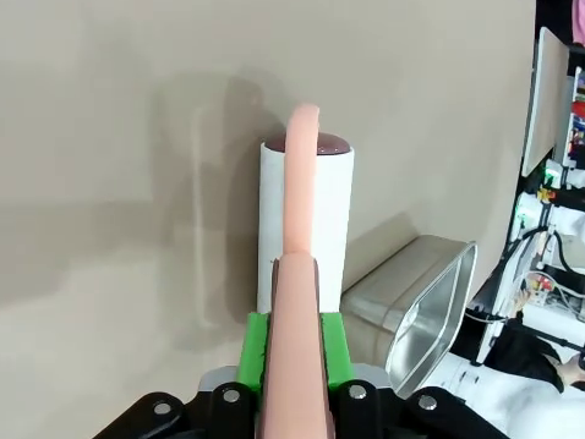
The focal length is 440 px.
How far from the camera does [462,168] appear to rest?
1.595 ft

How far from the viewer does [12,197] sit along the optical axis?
5.03 inches

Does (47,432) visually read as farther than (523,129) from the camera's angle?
No

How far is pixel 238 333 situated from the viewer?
0.24m

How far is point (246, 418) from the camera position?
0.10 metres

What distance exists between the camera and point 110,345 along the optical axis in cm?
17.5

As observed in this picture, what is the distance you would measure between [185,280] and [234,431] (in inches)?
4.55

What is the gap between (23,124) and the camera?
125 millimetres

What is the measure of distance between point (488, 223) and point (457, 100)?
33.0 cm

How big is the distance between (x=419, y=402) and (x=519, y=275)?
91.41 inches

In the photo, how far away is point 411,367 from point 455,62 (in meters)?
0.30

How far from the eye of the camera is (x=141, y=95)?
0.518 ft

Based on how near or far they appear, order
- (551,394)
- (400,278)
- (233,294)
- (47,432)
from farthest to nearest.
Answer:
1. (551,394)
2. (400,278)
3. (233,294)
4. (47,432)

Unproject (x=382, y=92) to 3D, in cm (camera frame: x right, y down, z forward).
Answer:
(6.3, -8.9, 29.8)

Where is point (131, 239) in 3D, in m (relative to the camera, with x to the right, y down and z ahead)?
(-0.065, 0.008, 0.172)

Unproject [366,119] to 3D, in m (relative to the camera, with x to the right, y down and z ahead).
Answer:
(0.049, -0.067, 0.289)

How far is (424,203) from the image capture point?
0.41 metres

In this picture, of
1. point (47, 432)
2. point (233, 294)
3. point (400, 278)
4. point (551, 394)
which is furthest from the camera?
point (551, 394)

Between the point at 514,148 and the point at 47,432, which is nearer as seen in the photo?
the point at 47,432

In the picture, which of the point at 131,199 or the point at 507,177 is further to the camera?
the point at 507,177

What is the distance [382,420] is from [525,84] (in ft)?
2.58

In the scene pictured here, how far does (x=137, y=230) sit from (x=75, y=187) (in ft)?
0.11

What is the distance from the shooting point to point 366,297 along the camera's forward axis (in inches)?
12.51
